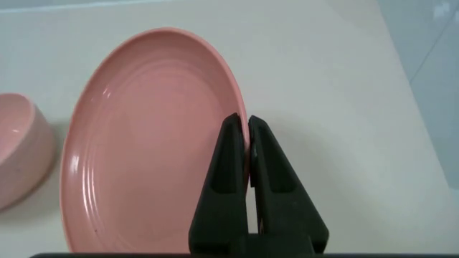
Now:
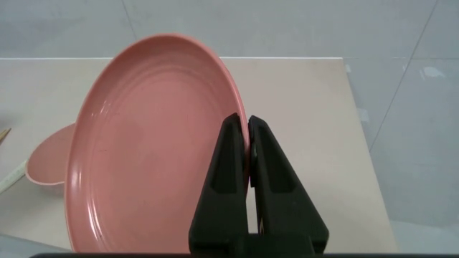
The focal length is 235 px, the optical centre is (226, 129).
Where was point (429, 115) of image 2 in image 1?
out of view
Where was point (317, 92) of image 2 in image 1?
[336, 36]
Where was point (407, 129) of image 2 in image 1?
[446, 82]
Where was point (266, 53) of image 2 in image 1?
out of view
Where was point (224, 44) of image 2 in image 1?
out of view
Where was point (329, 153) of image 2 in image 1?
[361, 132]
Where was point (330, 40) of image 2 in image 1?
out of view
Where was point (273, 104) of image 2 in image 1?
[273, 59]
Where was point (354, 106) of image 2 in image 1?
[395, 55]
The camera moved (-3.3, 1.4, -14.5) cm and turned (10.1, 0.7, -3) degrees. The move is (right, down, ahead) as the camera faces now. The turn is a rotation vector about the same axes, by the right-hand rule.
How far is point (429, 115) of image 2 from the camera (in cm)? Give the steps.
In image 1: out of view, so can't triangulate
Depth by eye ≈ 67.4 cm
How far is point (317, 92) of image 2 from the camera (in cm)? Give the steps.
In image 1: (336, 36)
Lens distortion: small
Corrected for the turn = (336, 36) rotated by (-10.1, -0.7, 3) degrees = (331, 87)
Disparity in x = 331 − 317 = 14 px
Pixels from centre = 331 − 226 = 105 px
Depth = (focal length × move right − pixels from centre × move ahead) ÷ disparity = (235 × (-3.3) − 105 × (-14.5)) ÷ 14 = (-775.5 − (-1522.5)) ÷ 14 = 747 ÷ 14 = 53.4 cm
